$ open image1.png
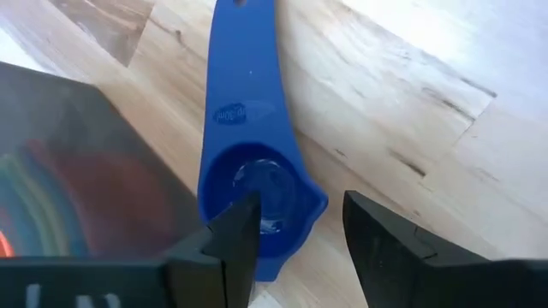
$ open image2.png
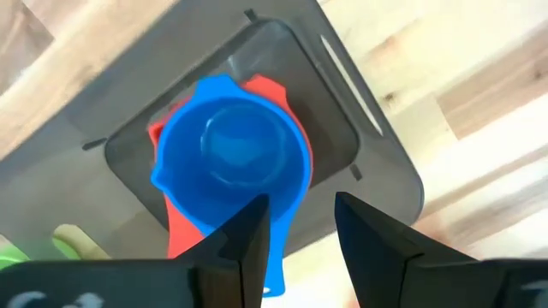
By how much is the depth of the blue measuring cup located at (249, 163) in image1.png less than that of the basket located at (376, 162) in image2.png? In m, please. 0.072 meters
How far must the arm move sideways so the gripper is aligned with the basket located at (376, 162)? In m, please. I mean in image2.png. 0.064 meters to the right
